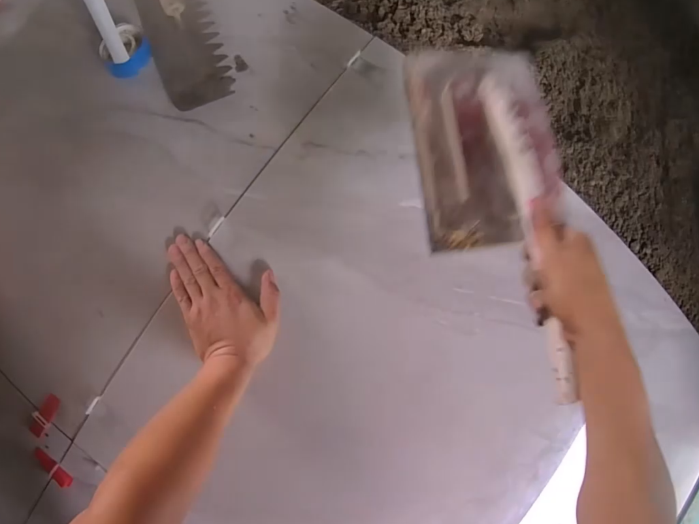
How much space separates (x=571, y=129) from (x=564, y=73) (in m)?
0.110

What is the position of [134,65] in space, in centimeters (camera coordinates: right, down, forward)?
(-31.0, -28.6, 50.4)

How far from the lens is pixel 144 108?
1.675 ft

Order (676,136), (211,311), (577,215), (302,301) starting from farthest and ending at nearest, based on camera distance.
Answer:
1. (676,136)
2. (577,215)
3. (302,301)
4. (211,311)

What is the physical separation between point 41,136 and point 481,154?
599 mm

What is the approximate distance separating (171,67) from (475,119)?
427mm

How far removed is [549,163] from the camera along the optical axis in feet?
1.331

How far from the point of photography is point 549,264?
317 mm

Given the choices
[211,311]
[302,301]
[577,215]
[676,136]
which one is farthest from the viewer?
[676,136]

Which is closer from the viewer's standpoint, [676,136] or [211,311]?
[211,311]

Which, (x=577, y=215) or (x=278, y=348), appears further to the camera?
(x=577, y=215)

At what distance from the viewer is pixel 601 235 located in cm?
61.5

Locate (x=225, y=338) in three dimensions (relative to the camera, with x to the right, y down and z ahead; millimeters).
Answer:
(-142, 90, 466)

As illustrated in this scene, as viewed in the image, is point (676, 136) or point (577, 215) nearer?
point (577, 215)

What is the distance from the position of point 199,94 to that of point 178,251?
0.728 ft

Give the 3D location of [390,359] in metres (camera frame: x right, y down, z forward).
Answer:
(0.055, 0.129, 0.541)

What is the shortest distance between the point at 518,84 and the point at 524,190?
13.4 centimetres

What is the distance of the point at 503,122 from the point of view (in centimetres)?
38.5

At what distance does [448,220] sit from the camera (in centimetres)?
40.4

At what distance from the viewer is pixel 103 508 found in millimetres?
216

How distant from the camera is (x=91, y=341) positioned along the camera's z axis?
0.470m

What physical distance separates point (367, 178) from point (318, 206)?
76mm

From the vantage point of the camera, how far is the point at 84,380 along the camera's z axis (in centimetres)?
46.0
